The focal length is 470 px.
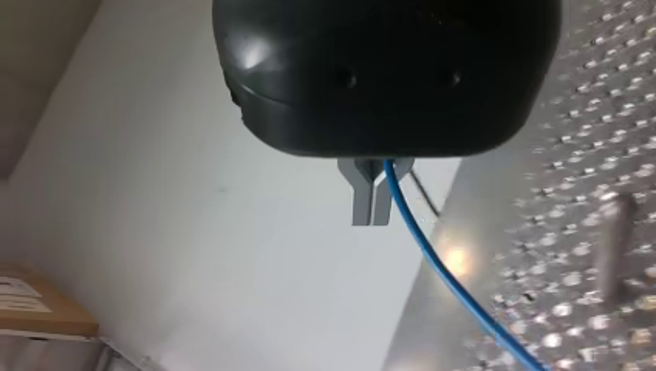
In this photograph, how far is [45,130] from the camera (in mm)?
1862

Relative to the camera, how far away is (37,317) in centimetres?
119.6

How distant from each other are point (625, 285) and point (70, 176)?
1.789 m

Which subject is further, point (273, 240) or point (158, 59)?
point (158, 59)

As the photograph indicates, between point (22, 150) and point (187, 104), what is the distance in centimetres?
86.9

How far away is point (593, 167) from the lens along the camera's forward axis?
303 millimetres

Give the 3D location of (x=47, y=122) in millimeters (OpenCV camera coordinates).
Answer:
(-1138, -307, 1876)

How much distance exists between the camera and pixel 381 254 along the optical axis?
1.019m

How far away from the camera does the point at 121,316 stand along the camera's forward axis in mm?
1328

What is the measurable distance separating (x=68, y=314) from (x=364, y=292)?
0.850 m

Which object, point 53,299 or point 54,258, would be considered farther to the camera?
point 54,258

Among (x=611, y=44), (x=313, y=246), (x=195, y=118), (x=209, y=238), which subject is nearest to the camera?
(x=611, y=44)

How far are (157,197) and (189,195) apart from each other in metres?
0.133

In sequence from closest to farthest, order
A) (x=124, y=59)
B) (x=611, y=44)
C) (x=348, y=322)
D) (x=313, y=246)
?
(x=611, y=44)
(x=348, y=322)
(x=313, y=246)
(x=124, y=59)

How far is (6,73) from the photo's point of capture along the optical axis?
175.1cm

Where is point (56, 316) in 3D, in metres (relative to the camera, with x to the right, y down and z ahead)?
(-0.736, 0.309, 1.254)

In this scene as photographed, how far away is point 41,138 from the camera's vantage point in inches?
73.18

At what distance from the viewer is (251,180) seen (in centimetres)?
127.2

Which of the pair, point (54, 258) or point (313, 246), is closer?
point (313, 246)

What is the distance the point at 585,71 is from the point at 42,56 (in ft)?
6.675

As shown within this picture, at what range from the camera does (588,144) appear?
31.0cm

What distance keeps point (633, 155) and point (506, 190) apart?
77 millimetres

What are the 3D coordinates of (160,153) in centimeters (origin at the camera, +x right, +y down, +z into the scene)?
(-54.6, -14.6, 148.7)
